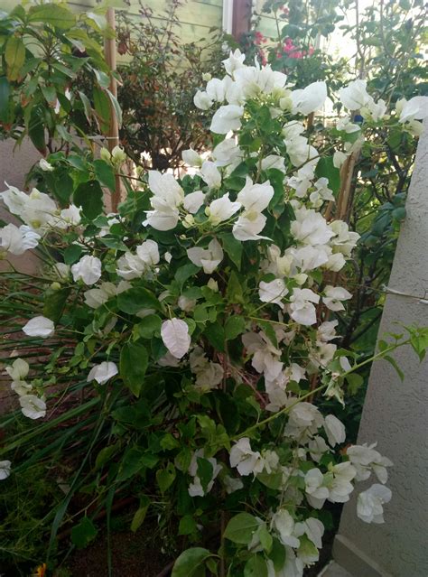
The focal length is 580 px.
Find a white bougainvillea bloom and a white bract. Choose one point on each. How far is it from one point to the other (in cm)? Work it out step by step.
White bougainvillea bloom: pixel (252, 210), depth ≈ 63.8 cm
White bract: pixel (176, 337), depth ≈ 62.0 cm
Difference in the image plane ≈ 16.0 cm
Depth difference = 63.8 − 62.0 = 1.8 cm
Distance = √(difference in the image plane² + depth difference²) = √(16.0² + 1.8²) = 16.1 cm
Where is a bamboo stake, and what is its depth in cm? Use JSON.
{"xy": [113, 89], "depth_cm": 122.1}
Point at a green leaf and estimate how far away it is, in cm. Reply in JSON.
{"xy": [134, 366], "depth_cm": 64.9}
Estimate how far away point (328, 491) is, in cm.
77.7
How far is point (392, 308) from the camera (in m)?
0.953
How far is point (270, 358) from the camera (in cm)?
73.1
